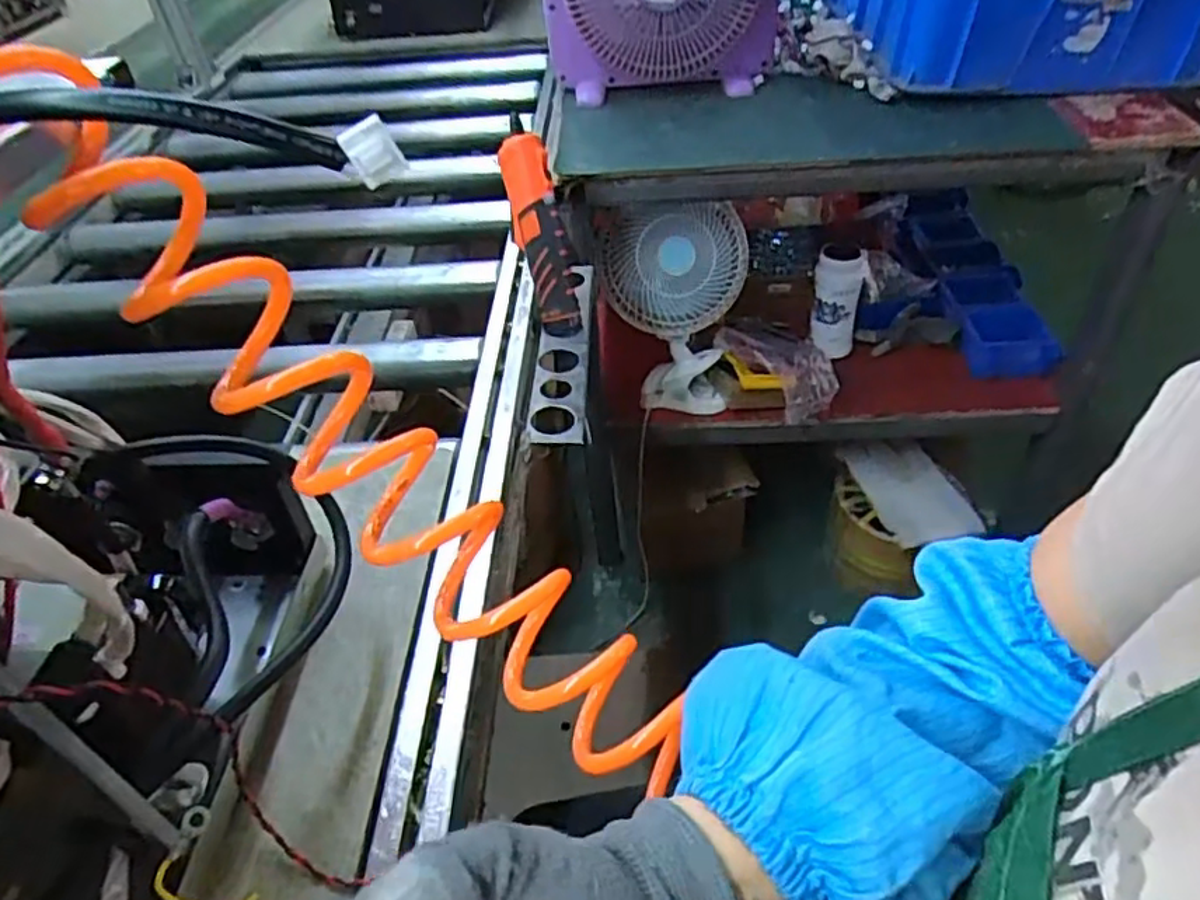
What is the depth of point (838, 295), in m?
1.238
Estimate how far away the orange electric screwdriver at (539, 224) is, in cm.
77.7
